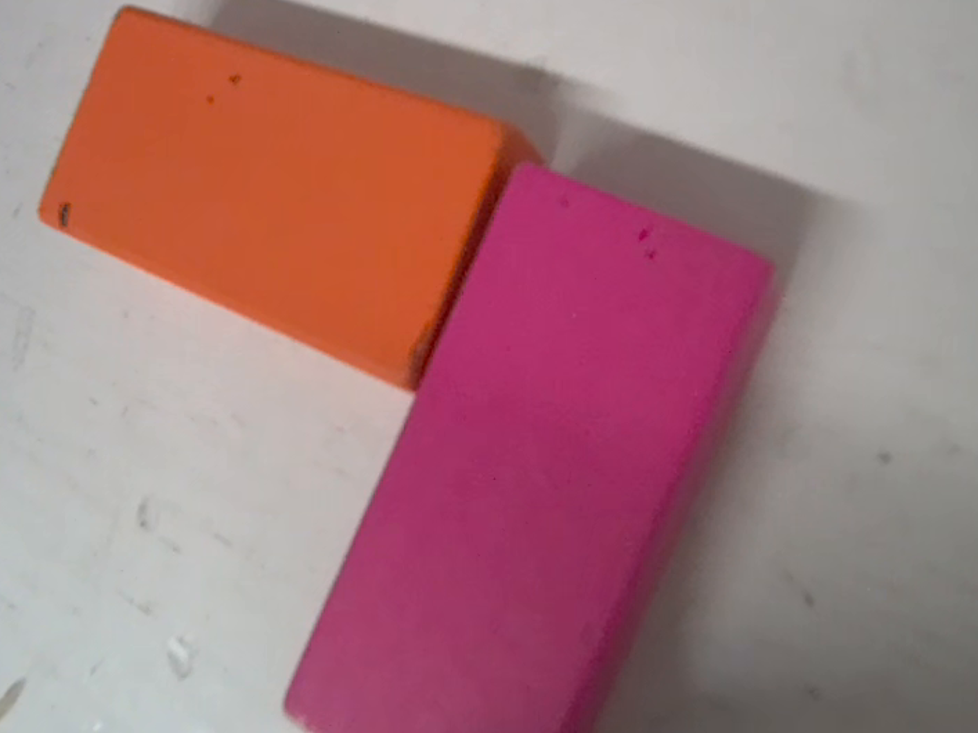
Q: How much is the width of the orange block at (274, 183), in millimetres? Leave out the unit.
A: 29
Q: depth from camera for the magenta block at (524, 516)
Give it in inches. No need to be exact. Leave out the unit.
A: 4
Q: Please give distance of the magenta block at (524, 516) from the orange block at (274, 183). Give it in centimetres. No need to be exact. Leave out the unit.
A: 5
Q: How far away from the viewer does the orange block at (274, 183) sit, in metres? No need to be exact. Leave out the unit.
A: 0.11
